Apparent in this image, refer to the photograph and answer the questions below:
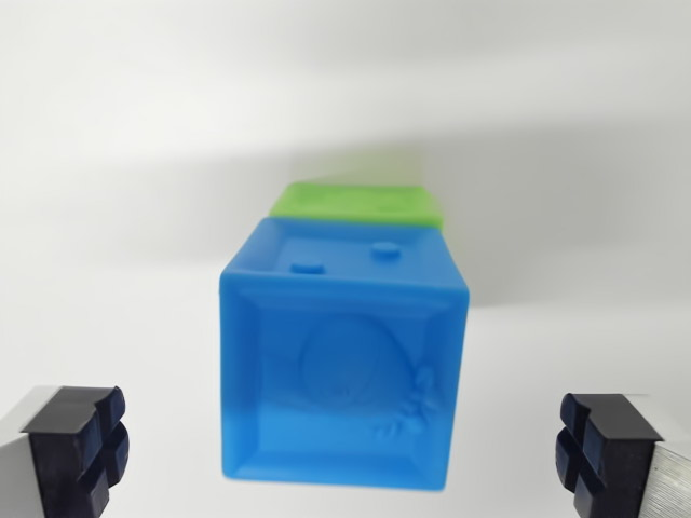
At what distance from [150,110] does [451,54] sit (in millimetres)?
115

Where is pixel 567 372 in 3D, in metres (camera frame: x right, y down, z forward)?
(0.093, 0.049, 0.241)

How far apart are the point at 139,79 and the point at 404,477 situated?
16.9 centimetres

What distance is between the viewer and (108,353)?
24.1 centimetres

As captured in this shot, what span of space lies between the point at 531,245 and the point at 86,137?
0.181 meters

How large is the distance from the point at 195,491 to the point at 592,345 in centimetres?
19.4

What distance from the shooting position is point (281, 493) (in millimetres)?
261

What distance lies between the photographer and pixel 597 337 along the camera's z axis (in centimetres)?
23.5

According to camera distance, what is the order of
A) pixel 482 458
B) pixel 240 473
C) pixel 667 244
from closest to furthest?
pixel 240 473, pixel 667 244, pixel 482 458

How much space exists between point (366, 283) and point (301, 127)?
11.0 cm

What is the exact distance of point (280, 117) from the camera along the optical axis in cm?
21.0

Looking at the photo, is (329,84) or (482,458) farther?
(482,458)

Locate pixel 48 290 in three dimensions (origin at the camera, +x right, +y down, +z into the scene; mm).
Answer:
(-129, 13, 232)

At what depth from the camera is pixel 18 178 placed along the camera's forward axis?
218 millimetres

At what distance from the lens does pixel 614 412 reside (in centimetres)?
9.9

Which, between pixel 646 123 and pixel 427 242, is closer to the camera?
pixel 427 242

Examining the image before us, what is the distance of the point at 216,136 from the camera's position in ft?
0.696

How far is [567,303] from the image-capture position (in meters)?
0.231

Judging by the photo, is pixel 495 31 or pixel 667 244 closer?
pixel 495 31

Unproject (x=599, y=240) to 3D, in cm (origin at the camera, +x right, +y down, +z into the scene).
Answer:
(9.9, -0.8, 22.3)

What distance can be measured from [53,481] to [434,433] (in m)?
0.078

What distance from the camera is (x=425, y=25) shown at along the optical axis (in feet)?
0.655

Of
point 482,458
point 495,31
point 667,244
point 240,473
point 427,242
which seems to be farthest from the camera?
point 482,458
